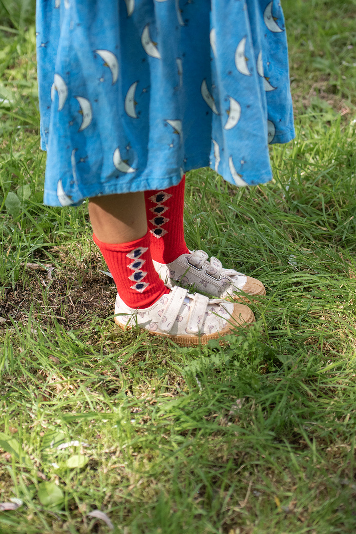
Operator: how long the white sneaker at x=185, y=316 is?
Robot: 0.180 m
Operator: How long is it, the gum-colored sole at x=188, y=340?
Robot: 0.174 m
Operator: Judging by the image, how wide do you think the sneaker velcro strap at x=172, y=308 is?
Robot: 0.018 m
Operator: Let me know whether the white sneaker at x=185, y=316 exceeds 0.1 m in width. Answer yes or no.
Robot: no
